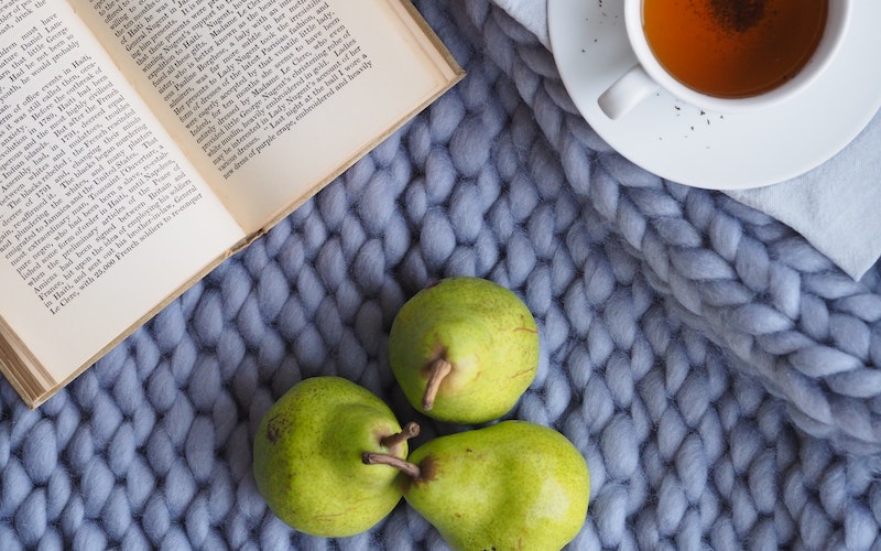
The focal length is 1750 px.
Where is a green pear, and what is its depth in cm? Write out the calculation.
Location: (328, 457)
Endpoints: (326, 376), (333, 537)
Apparent size = sqrt((333 - 326)**2 + (537 - 376)**2) = 161 px
Real size ~ 7.1 cm
Distance = focal length * real size / apparent size = 1750 * 7.1 / 161 = 77.2 cm
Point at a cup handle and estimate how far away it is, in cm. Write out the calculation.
Location: (627, 93)
Endpoints: (602, 111), (648, 75)
Apparent size = sqrt((648 - 602)**2 + (111 - 75)**2) = 58 px
Real size ~ 2.5 cm
Distance = focal length * real size / apparent size = 1750 * 2.5 / 58 = 75.4 cm
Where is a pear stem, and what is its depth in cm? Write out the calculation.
Location: (435, 380)
Endpoints: (424, 409), (444, 358)
Apparent size = sqrt((444 - 424)**2 + (409 - 358)**2) = 55 px
Real size ~ 2.3 cm
Distance = focal length * real size / apparent size = 1750 * 2.3 / 55 = 73.2 cm
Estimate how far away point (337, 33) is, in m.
0.83
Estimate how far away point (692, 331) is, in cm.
84.2
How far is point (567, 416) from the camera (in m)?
0.85
